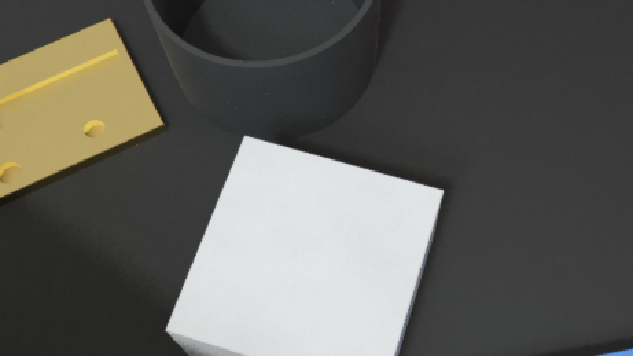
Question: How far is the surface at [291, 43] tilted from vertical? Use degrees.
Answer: 90

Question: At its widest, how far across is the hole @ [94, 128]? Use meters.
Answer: 0.015

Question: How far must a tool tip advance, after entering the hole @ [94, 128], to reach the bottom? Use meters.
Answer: 0.007

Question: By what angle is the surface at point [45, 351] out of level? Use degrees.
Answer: 0

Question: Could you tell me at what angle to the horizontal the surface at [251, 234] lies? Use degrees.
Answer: 0

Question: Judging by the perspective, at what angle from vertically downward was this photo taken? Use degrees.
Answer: 26

